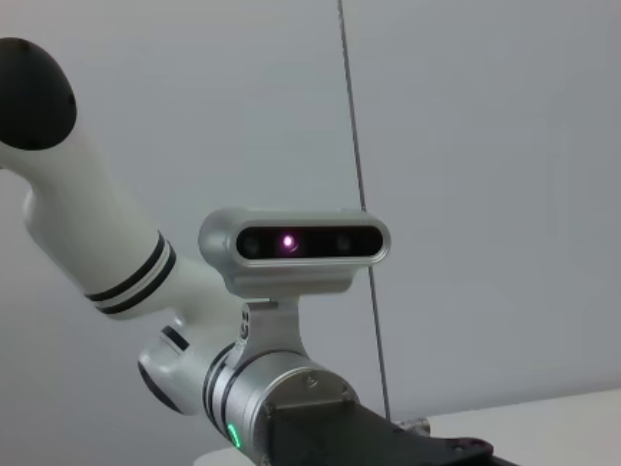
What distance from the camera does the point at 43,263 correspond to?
0.861m

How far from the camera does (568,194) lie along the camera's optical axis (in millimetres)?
891

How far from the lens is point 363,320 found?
0.889 m

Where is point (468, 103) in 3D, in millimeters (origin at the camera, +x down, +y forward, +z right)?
(-132, 874, 161)

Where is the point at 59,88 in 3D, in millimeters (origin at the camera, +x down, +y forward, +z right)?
(-71, 430, -122)

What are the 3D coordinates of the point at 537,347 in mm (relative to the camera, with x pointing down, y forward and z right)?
(120, 904, 236)

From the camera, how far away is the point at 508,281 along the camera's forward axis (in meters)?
0.895

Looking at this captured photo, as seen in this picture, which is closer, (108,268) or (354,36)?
(108,268)

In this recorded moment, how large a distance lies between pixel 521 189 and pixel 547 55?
0.460ft

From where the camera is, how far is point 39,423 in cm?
87.4

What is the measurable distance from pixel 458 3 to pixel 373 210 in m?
0.225

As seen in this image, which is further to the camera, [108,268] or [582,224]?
[582,224]

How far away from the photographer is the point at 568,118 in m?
0.883

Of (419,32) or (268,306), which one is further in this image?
(419,32)

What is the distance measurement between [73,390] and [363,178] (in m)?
0.353

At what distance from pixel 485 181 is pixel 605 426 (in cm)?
26.2

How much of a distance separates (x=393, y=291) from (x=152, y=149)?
281 mm

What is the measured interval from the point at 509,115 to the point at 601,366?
28.1cm

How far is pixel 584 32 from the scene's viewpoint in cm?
87.5

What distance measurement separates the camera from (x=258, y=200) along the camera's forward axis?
34.31 inches

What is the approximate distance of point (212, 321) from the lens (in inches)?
20.99
